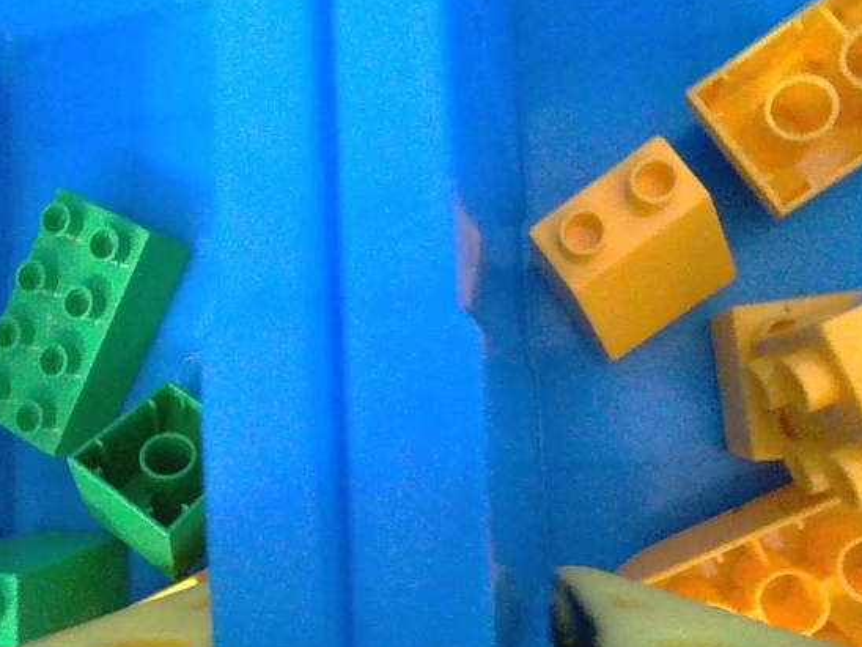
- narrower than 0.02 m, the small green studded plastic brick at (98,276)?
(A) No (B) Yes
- A
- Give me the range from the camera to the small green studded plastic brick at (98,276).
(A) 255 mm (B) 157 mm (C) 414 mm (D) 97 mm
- B
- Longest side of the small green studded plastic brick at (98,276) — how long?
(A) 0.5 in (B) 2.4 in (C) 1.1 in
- B
